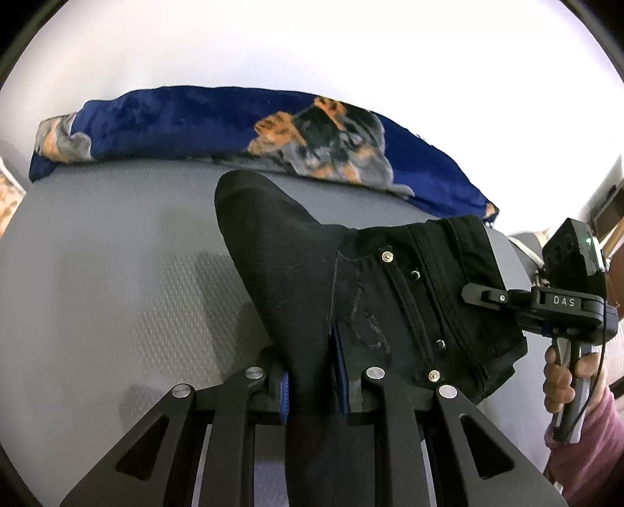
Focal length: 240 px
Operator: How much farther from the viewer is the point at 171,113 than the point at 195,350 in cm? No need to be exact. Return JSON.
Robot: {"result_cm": 4}
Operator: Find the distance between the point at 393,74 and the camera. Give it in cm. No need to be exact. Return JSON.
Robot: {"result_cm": 29}
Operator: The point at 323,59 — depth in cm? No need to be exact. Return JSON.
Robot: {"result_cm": 27}
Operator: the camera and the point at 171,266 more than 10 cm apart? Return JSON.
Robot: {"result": true}
